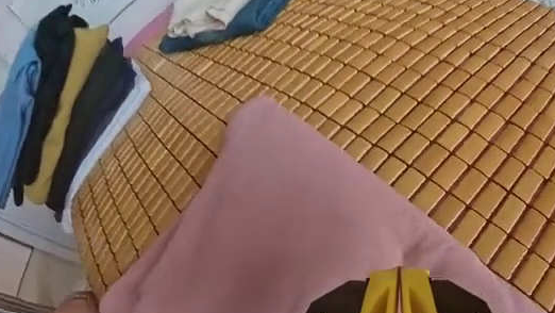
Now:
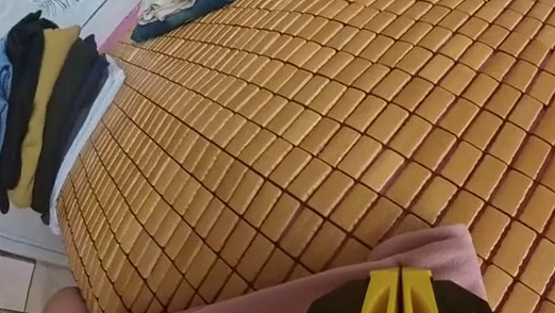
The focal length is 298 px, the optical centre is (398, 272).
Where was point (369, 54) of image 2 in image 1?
[393, 114]
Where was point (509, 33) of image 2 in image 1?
[521, 104]
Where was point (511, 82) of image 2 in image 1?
[518, 155]
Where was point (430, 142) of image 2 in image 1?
[443, 206]
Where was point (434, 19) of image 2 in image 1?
[454, 84]
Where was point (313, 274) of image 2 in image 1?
hidden
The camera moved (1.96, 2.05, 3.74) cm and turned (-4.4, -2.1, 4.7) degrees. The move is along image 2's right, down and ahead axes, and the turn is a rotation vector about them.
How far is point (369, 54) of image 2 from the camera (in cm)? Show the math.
Same point in image 1: (393, 114)
Lens distortion: too large to triangulate
Estimated depth ~ 25.3 cm
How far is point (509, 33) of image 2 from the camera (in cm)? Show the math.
Same point in image 1: (521, 104)
Lens distortion: too large to triangulate
Estimated depth ~ 24.1 cm
